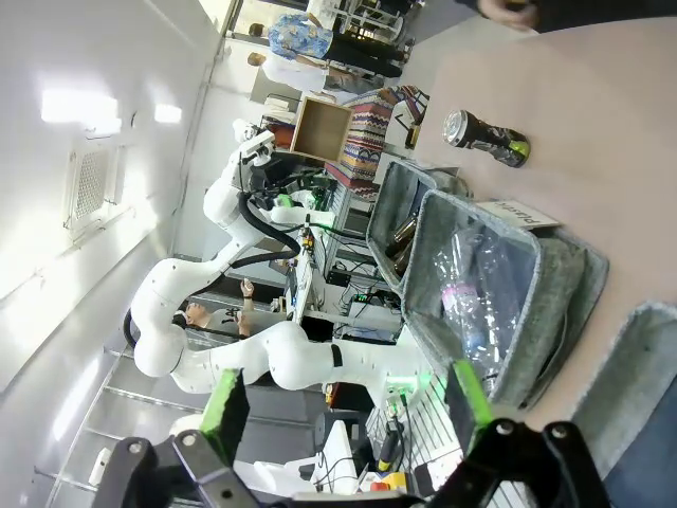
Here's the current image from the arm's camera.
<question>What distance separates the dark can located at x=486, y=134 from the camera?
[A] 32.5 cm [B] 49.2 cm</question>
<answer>B</answer>
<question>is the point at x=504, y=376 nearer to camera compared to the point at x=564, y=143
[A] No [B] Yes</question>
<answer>B</answer>
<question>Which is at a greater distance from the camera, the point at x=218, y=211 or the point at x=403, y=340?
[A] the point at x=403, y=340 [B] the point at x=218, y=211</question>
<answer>A</answer>
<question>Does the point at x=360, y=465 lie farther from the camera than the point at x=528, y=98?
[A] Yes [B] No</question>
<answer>A</answer>
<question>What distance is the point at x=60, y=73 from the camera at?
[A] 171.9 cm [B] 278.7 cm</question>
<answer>A</answer>
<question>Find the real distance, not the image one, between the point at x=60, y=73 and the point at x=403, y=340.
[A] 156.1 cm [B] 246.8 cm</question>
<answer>B</answer>
